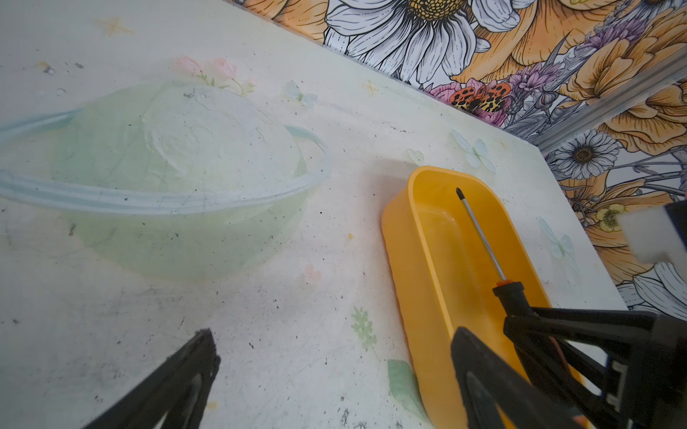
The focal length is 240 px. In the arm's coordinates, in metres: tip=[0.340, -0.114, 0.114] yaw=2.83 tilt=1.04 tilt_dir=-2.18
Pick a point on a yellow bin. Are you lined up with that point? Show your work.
Yellow bin: at (442, 269)
Spot straight below the gripper: (275, 347)
Error right in the picture ≈ 0.195 m
Error up in the picture ≈ 0.077 m
Picture right, in the arm's axes = (cos(yaw), sin(yaw)) = (cos(2.83), sin(2.83)) = (-0.952, 0.307)
Picture up, in the arm's axes = (-sin(yaw), cos(yaw)) = (-0.307, -0.952)
Move = error right * picture right + error up * picture up = 0.195 * (-0.952, 0.307) + 0.077 * (-0.307, -0.952) = (-0.209, -0.013) m
Goal = tip + move = (0.340, -0.114) + (-0.209, -0.013) = (0.131, -0.127) m
Length of the move = sqrt((-0.209)^2 + (-0.013)^2) = 0.209 m
Lined up (within 0.02 m)? 0.209 >= 0.02, so no
